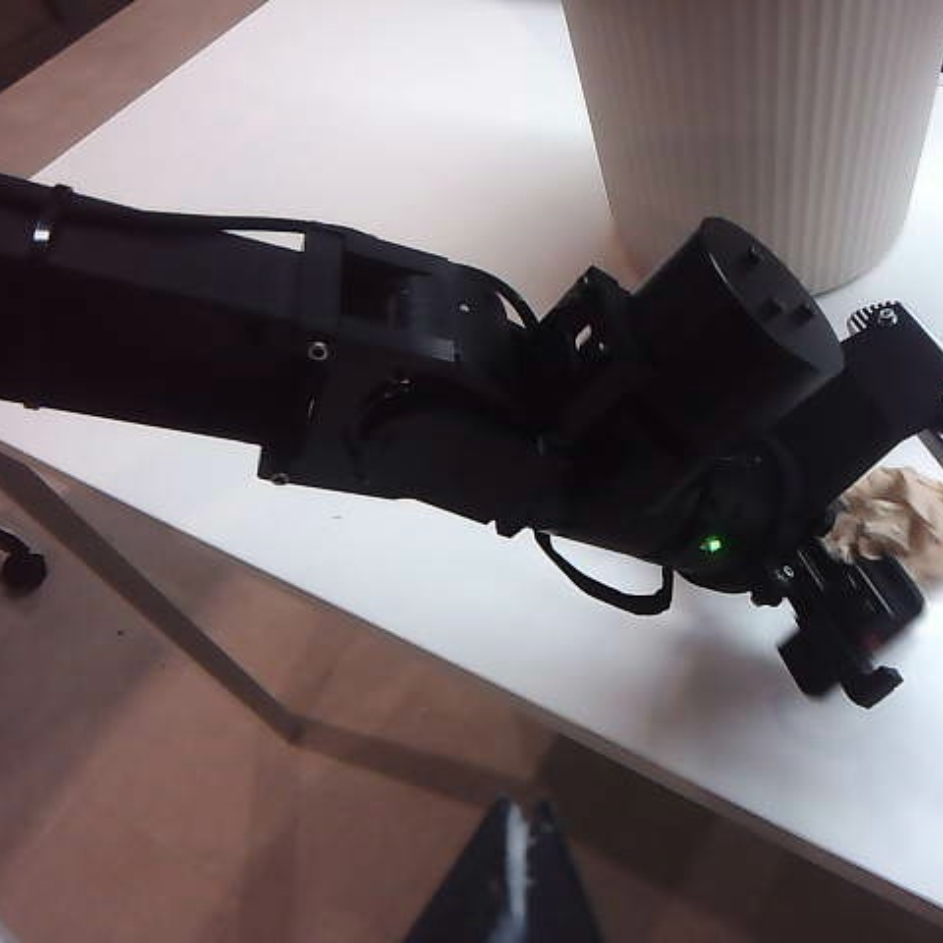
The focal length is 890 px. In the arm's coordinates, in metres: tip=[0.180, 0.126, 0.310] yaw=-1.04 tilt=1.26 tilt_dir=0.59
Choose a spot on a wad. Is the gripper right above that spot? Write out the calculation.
Wad: pixel (916, 521)
Spot straight below the gripper: below the image
Offset right in the image ~ 0.106 m
Offset up in the image ~ 0.221 m
Image right, in the arm's axes = (cos(yaw), sin(yaw)) = (cos(-1.04), sin(-1.04)) = (0.506, -0.862)
Image up, in the arm's axes = (-sin(yaw), cos(yaw)) = (0.862, 0.506)
Move = offset right * image right + offset up * image up = 0.106 * (0.506, -0.862) + 0.221 * (0.862, 0.506) = (0.244, 0.020) m
Target = tip + move = (0.180, 0.126) + (0.244, 0.020) = (0.424, 0.146) m
Distance to move = sqrt(0.244**2 + 0.020**2) = 0.245 m
Lined up (within 0.02 m)? 0.245 >= 0.02, so no
